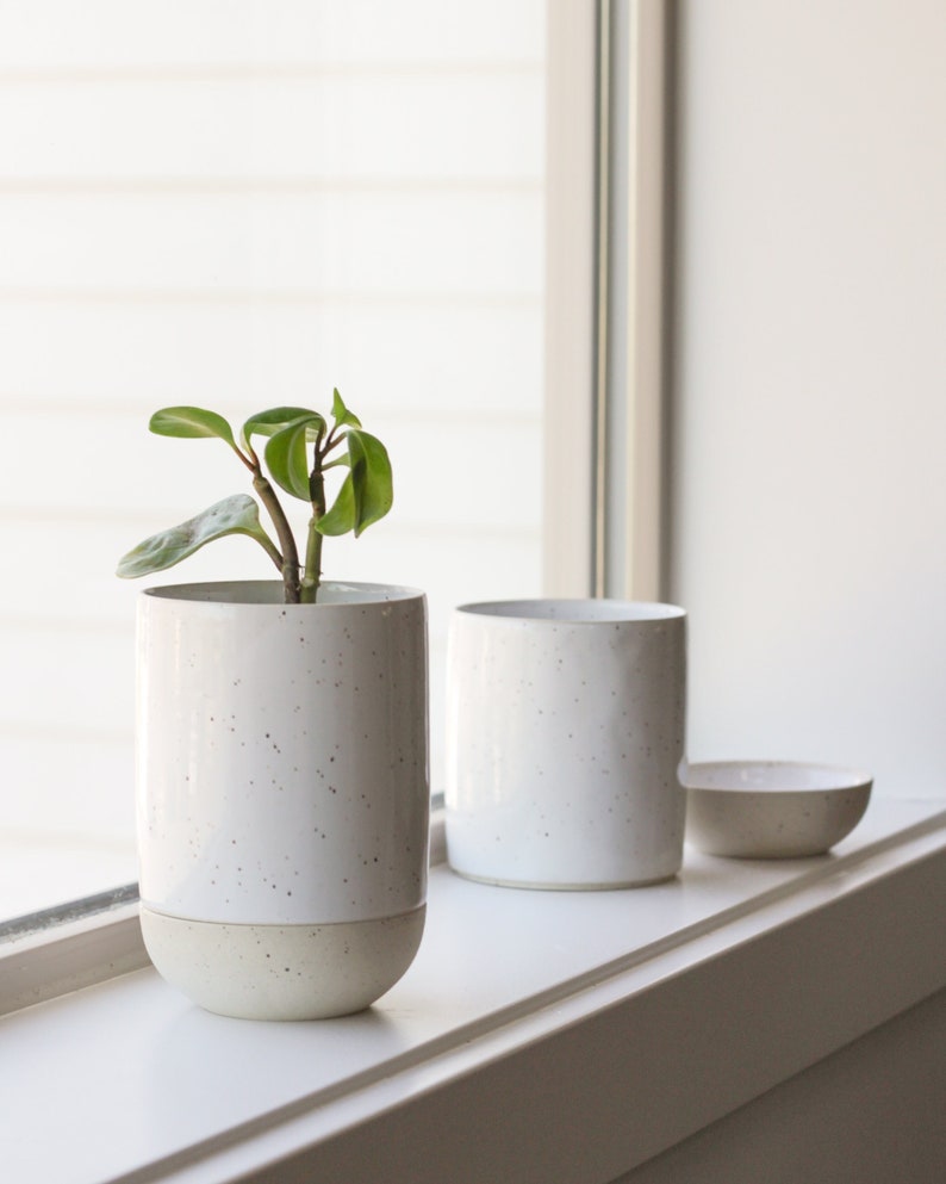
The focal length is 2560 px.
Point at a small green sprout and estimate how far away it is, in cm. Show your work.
Position in the image: (287, 471)
Endpoints: (120, 559), (387, 457)
Size in pixels = sqrt((387 - 120)^2 + (559 - 457)^2) = 286 px
Physical size ≈ 10.9 cm
Distance from the camera = focal length * physical size / size in pixels = 2560 * 10.9 / 286 = 97.6 cm
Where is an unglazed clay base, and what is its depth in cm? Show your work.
Position in the image: (284, 962)
Endpoints: (153, 960), (410, 962)
Size in pixels = sqrt((410 - 153)^2 + (962 - 960)^2) = 257 px
Physical size ≈ 9.9 cm
Distance from the camera = focal length * physical size / size in pixels = 2560 * 9.9 / 257 = 98.6 cm
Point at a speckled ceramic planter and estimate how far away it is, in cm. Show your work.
Position in the image: (284, 793)
Endpoints: (280, 586), (284, 1018)
Size in pixels = sqrt((284 - 280)^2 + (1018 - 586)^2) = 432 px
Physical size ≈ 16.4 cm
Distance from the camera = focal length * physical size / size in pixels = 2560 * 16.4 / 432 = 97.2 cm
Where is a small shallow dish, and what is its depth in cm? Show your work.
Position in the image: (772, 806)
Endpoints: (686, 809), (865, 804)
Size in pixels = sqrt((865 - 686)^2 + (809 - 804)^2) = 179 px
Physical size ≈ 9.1 cm
Distance from the camera = focal length * physical size / size in pixels = 2560 * 9.1 / 179 = 130.1 cm
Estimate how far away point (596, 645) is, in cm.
121.1
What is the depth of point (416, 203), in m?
1.383
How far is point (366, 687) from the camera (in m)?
0.972
